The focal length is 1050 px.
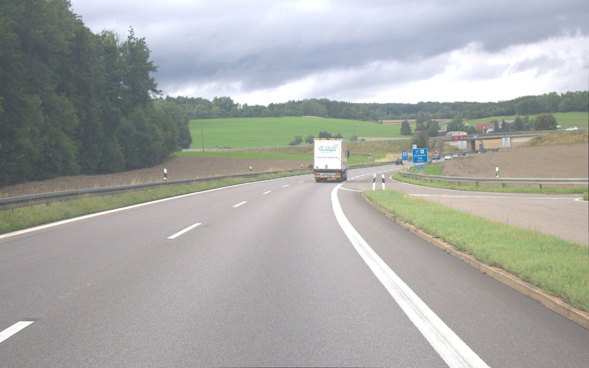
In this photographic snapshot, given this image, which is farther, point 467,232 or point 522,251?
point 467,232

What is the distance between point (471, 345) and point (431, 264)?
748 cm

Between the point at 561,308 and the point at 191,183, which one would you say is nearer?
the point at 561,308

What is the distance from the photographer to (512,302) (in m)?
12.0

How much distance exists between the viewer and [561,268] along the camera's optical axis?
1301 cm

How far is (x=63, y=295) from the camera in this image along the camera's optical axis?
12.4 m

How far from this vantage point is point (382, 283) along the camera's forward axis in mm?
14020

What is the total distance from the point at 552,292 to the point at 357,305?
7.19ft

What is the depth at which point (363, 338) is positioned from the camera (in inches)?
371

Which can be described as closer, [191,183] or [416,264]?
[416,264]

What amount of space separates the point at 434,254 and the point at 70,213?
14629 mm

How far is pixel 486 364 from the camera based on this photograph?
8269 mm

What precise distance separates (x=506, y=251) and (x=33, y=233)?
12364 mm

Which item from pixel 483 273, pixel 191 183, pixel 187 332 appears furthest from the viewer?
pixel 191 183

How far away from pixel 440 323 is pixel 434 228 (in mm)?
12546

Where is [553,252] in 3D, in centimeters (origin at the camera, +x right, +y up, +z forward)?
(389, -106, 1565)

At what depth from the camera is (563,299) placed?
1123cm

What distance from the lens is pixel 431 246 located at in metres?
20.2

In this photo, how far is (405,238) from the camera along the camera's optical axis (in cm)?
2239

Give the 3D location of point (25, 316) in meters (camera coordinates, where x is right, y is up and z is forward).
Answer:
(-2.72, -1.38, 10.71)

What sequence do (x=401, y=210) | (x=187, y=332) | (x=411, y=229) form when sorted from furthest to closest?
(x=401, y=210)
(x=411, y=229)
(x=187, y=332)

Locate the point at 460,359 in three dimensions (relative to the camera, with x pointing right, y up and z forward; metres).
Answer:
(1.35, -1.44, 8.48)

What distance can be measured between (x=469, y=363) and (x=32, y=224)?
19280 mm
